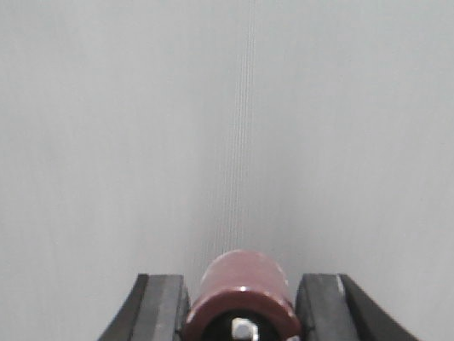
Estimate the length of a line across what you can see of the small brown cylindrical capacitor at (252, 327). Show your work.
Actual size ~ 2.7 cm
Endpoints: (184, 327), (301, 327)
Size in pixels = 301 - 184 = 117 px
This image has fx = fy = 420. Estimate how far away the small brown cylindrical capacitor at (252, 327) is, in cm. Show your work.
Depth = focal length * actual size / size in pixels = 420 * 2.7 / 117 = 9.7 cm
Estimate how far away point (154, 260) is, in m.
0.286
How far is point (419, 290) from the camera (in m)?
0.283
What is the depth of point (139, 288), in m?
0.105
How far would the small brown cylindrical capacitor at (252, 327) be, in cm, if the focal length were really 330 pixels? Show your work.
Depth = focal length * actual size / size in pixels = 330 * 2.7 / 117 = 7.6 cm
